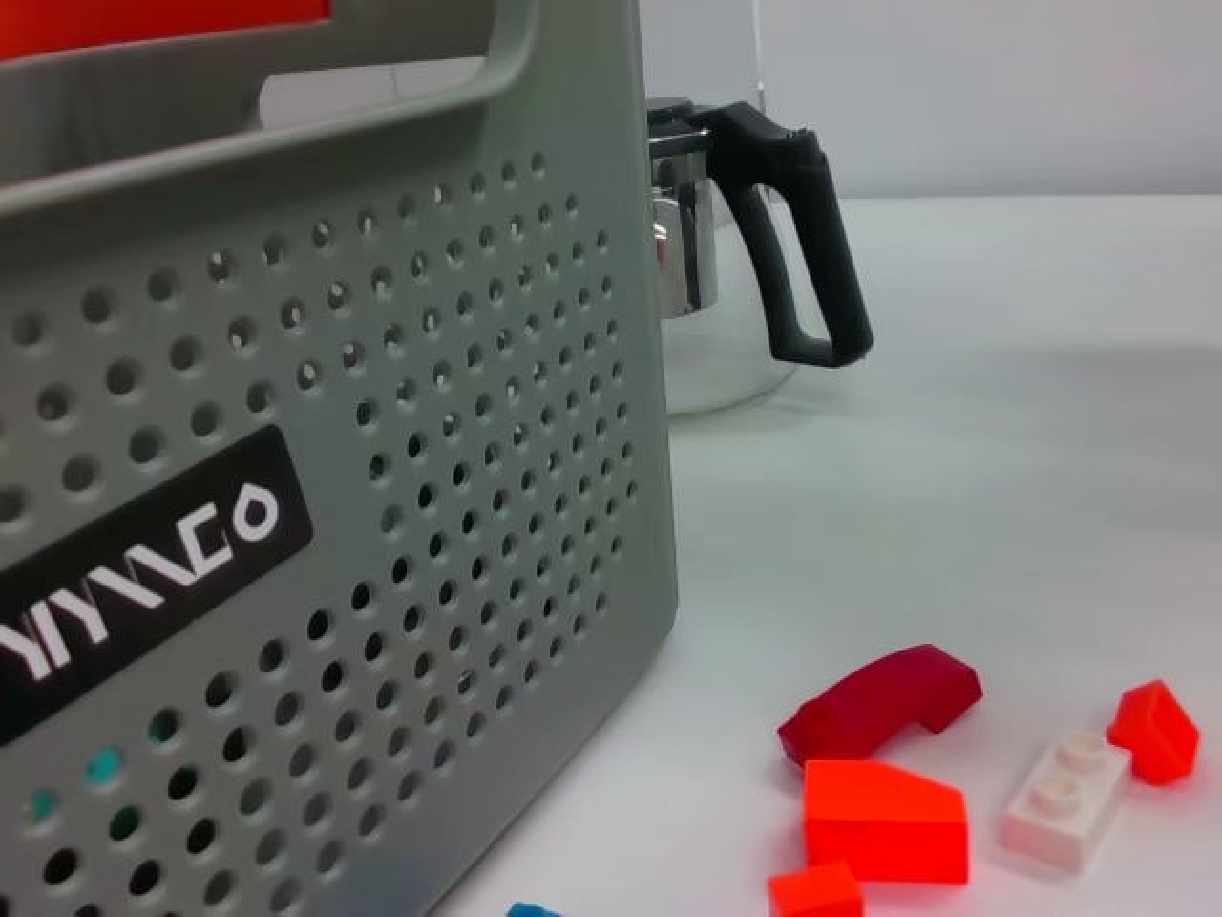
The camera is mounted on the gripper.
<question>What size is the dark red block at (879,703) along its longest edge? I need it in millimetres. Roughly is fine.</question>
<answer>~51 millimetres</answer>
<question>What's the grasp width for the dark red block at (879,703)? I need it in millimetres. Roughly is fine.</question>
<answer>~18 millimetres</answer>
